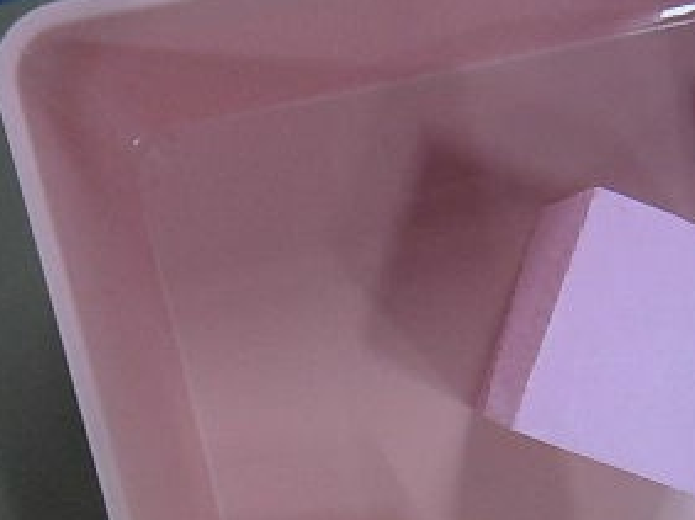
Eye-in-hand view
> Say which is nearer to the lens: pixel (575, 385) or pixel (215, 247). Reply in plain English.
Looking at pixel (575, 385) and pixel (215, 247), what sits nearer the lens is pixel (575, 385).
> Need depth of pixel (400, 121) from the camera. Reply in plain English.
Pixel (400, 121) is at a depth of 34.3 cm.
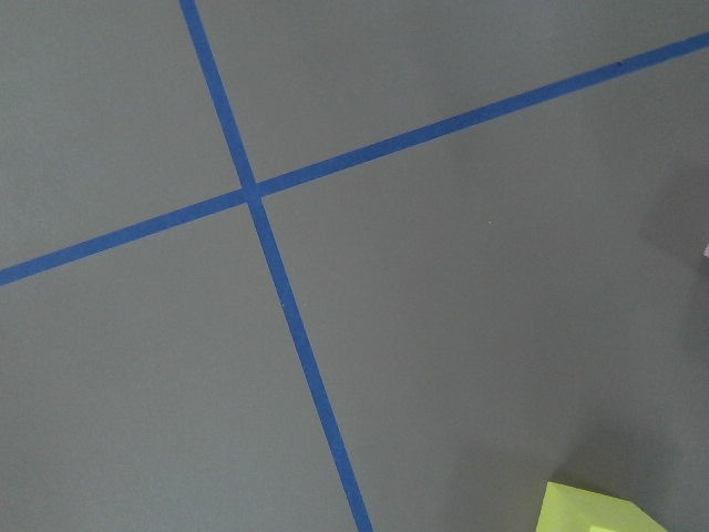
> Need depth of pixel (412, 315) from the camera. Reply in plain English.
Pixel (412, 315) is at a depth of 36.5 cm.
